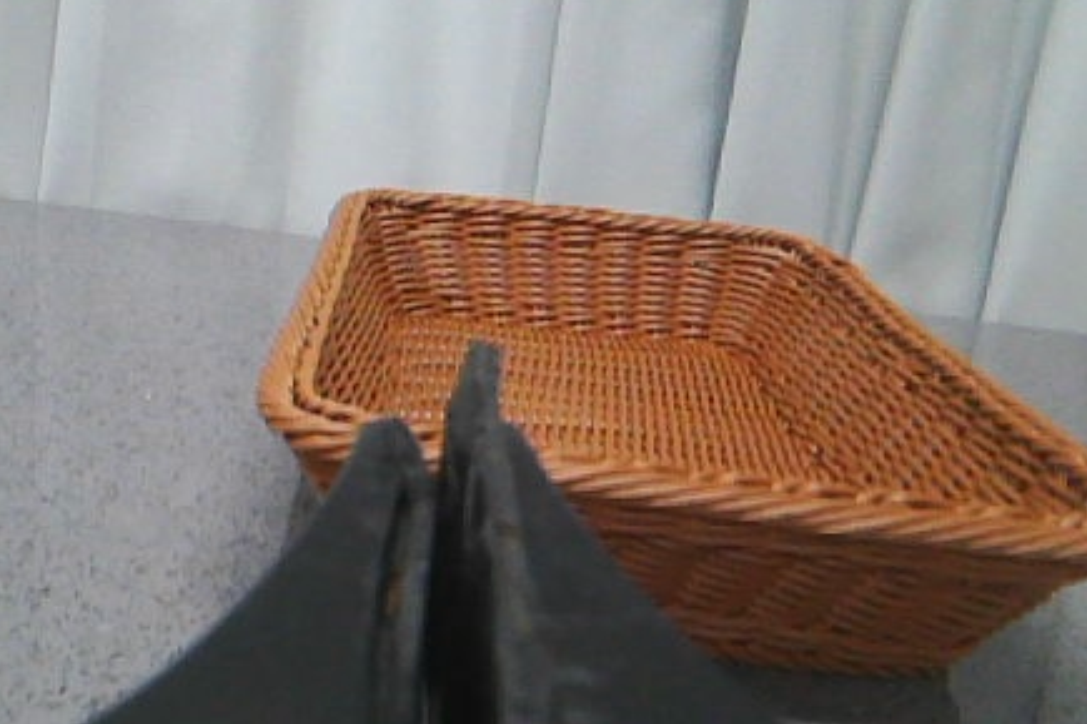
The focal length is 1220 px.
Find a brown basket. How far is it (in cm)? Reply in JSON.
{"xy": [827, 492], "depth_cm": 30.9}
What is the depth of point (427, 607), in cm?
10.4
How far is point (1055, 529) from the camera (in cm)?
30.7
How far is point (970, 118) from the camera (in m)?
0.795
